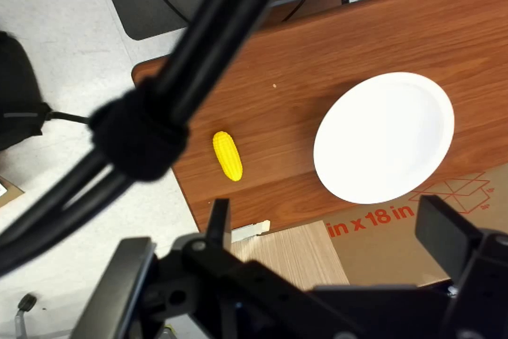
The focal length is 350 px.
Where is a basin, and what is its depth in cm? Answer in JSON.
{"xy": [384, 141], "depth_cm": 57.6}
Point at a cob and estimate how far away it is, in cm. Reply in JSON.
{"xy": [228, 156], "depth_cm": 52.4}
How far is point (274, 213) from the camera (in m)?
0.643
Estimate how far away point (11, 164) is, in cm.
129.7
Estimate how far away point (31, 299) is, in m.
1.663
